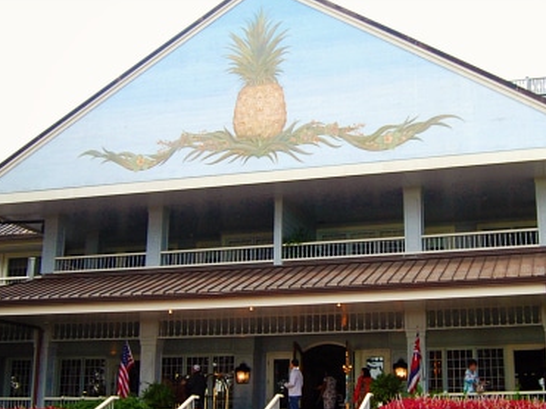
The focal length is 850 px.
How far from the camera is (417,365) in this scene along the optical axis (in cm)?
1915

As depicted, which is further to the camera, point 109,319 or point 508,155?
point 109,319

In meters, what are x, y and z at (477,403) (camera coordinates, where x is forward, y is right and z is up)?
(15.38, 3.79, -3.70)

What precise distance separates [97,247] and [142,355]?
631 cm

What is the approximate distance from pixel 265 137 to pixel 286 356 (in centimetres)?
646

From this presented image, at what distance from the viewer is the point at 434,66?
2188cm

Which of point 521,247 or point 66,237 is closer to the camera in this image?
point 521,247

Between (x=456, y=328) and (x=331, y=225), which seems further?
(x=331, y=225)

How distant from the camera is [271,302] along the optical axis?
20274mm

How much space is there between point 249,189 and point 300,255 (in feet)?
7.74

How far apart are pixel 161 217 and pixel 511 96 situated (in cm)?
1052

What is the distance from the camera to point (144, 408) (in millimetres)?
21265

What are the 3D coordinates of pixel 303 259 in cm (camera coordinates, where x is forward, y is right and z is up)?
(2296, 84, -150)

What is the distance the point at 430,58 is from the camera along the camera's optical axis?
21.9 meters

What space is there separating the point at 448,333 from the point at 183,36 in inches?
443

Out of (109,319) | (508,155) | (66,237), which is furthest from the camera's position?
(66,237)

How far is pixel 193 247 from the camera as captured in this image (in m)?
28.1

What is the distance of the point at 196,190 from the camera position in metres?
23.4

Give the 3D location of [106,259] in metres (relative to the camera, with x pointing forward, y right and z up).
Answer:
(27.92, -5.40, -1.80)

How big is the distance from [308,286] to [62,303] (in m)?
6.60

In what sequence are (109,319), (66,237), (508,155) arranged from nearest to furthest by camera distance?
1. (508,155)
2. (109,319)
3. (66,237)

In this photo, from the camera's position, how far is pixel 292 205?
24.3 meters

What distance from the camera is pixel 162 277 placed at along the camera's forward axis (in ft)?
78.1
